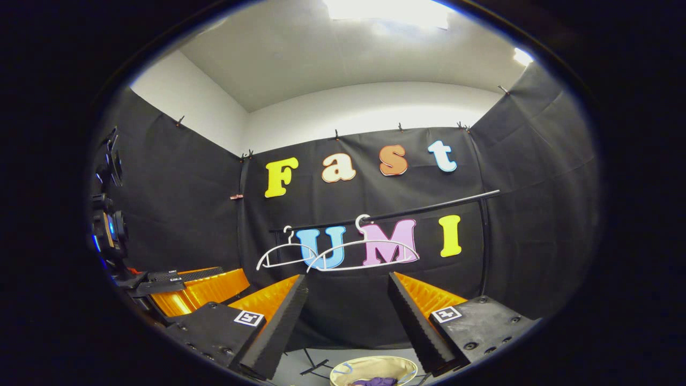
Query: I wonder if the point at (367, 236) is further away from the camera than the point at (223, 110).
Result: no
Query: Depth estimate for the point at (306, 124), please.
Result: 1.80 m
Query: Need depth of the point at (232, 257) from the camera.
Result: 0.92 m
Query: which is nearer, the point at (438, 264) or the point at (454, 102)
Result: the point at (438, 264)
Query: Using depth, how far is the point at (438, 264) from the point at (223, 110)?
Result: 2.80 m
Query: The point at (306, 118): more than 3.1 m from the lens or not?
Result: no
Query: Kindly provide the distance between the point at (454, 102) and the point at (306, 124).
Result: 2.04 m
